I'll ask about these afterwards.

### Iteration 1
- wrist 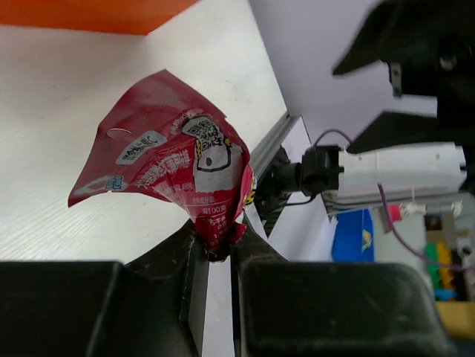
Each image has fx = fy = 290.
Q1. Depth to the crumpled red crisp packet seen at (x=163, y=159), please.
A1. It's about 11.4 centimeters away.


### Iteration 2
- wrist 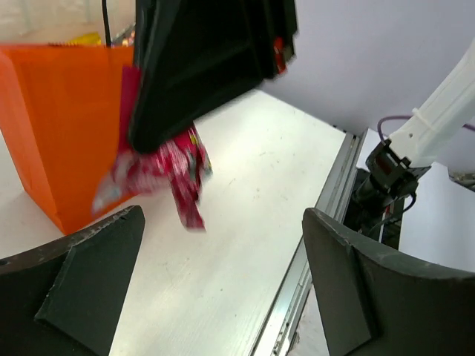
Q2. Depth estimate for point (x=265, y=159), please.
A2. About 60.5 centimeters.

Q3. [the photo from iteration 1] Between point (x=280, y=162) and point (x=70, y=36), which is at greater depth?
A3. Point (x=280, y=162), I'd say.

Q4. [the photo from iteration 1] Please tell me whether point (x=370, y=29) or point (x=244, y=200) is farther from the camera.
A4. It would be point (x=370, y=29).

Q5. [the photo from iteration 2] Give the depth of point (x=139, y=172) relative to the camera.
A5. The depth is 15.4 centimeters.

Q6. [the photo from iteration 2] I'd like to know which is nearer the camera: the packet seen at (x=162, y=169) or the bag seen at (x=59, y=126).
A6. Pretty sure it's the packet.

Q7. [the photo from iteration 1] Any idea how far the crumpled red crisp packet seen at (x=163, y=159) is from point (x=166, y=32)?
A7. Straight line: 38.7 centimeters.

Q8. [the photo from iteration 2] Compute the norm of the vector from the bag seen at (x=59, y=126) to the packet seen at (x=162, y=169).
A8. It's about 18.7 centimeters.

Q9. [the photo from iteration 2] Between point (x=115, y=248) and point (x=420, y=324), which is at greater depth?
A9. It would be point (x=115, y=248).

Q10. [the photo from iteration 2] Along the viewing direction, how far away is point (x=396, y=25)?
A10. About 62.2 centimeters from the camera.

